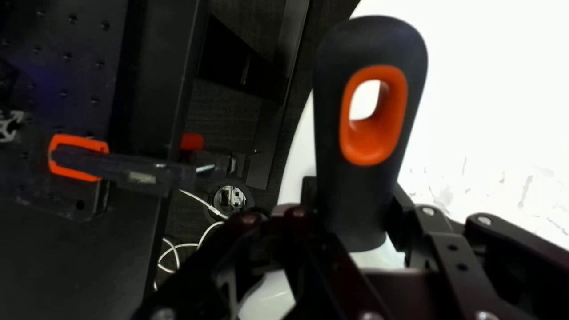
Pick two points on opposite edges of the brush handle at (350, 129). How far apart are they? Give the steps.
True span ≈ 3.5 cm
Opposite edges: (314, 120), (407, 143)
Span in the image = √((407 − 314)² + (143 − 120)²) = 96 px
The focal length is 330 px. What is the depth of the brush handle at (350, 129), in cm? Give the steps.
Depth = focal length × true span ÷ span in the image = 330 × 3.5 ÷ 96 = 12.0 cm
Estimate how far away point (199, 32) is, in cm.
23.7
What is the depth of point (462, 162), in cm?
28.4
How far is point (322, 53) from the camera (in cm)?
10.1
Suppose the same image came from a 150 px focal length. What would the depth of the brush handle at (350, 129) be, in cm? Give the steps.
Depth = focal length × true span ÷ span in the image = 150 × 3.5 ÷ 96 = 5.5 cm
